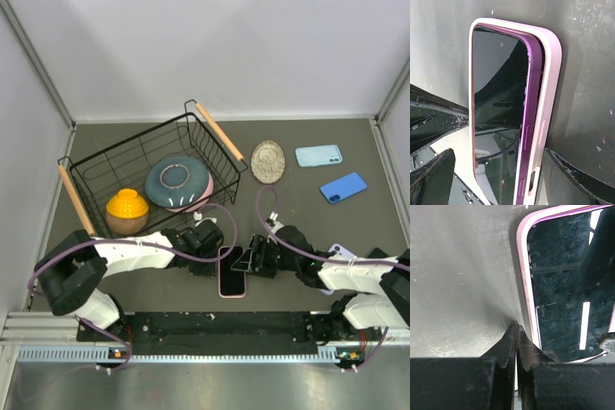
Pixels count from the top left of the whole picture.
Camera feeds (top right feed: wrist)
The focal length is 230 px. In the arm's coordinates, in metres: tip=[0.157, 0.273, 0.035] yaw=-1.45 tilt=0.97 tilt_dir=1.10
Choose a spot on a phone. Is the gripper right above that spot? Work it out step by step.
Phone: pixel (496, 121)
Where the gripper would land: (506, 151)
Offset right in the image ~ -0.013 m
Offset up in the image ~ 0.017 m
Image right, in the arm's axes = (cos(yaw), sin(yaw)) = (cos(-1.45), sin(-1.45)) = (0.121, -0.993)
Image up, in the arm's axes = (-sin(yaw), cos(yaw)) = (0.993, 0.121)
Move = offset right * image right + offset up * image up = -0.013 * (0.121, -0.993) + 0.017 * (0.993, 0.121) = (0.015, 0.015) m
Target = tip + move = (0.157, 0.273) + (0.015, 0.015) = (0.172, 0.288) m
Length of the move = sqrt(0.015**2 + 0.015**2) = 0.021 m
Lined up (within 0.02 m)? 0.021 >= 0.02, so no
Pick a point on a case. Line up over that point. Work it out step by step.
Case: pixel (549, 98)
Where the gripper would land: (506, 151)
Offset right in the image ~ 0.023 m
Offset up in the image ~ 0.041 m
Image right, in the arm's axes = (cos(yaw), sin(yaw)) = (cos(-1.45), sin(-1.45)) = (0.121, -0.993)
Image up, in the arm's axes = (-sin(yaw), cos(yaw)) = (0.993, 0.121)
Move = offset right * image right + offset up * image up = 0.023 * (0.121, -0.993) + 0.041 * (0.993, 0.121) = (0.043, -0.018) m
Target = tip + move = (0.157, 0.273) + (0.043, -0.018) = (0.200, 0.255) m
Length of the move = sqrt(0.043**2 + (-0.018)**2) = 0.047 m
Lined up before moving (within 0.02 m)? 0.047 >= 0.02, so no
